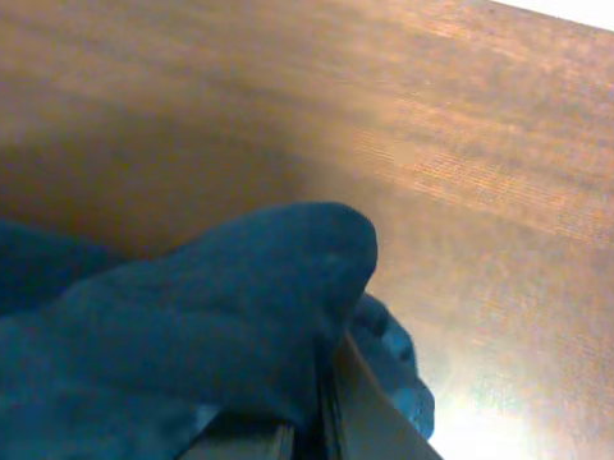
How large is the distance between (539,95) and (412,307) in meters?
0.175

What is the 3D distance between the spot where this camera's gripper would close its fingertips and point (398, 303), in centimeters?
21.3

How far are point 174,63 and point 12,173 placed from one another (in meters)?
0.159

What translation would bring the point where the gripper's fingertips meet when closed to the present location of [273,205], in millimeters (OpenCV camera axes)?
(-25, -53, 213)

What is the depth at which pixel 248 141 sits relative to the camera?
1.022 ft

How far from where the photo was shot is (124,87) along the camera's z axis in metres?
0.323

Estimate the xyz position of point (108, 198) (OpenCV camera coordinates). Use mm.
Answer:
(-155, -24, 322)

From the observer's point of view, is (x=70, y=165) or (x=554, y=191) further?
(x=70, y=165)

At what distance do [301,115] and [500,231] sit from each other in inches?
6.53

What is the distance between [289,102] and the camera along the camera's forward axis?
309 millimetres

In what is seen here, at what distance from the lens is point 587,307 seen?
0.931ft

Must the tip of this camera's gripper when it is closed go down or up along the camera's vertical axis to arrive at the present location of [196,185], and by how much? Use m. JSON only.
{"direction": "up", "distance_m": 0.068}

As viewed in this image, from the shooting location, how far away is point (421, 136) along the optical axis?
298mm

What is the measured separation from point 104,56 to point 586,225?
0.381 metres

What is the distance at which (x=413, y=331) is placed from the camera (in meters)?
0.296

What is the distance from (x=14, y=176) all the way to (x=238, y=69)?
20.0cm

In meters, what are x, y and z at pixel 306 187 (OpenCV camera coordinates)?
(0.000, -0.032, 0.306)

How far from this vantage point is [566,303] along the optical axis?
0.936 ft

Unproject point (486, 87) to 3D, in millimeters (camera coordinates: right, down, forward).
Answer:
(128, -102, 294)

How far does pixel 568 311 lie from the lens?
28.5 centimetres

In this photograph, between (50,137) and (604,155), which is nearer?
(604,155)

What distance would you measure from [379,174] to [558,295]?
150mm

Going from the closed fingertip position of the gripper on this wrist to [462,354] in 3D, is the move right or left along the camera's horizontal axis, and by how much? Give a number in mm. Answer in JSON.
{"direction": "right", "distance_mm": 109}

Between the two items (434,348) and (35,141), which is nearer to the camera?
(434,348)

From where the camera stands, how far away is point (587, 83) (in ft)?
0.942
